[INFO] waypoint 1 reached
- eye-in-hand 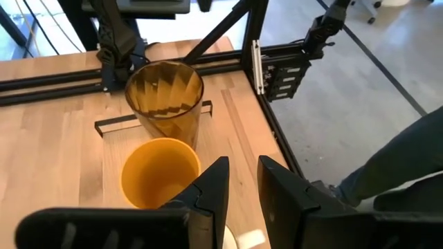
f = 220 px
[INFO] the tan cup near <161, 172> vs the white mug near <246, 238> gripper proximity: The tan cup
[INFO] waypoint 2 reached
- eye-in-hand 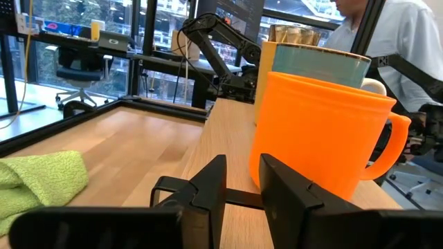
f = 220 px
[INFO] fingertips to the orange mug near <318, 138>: 0.069 m
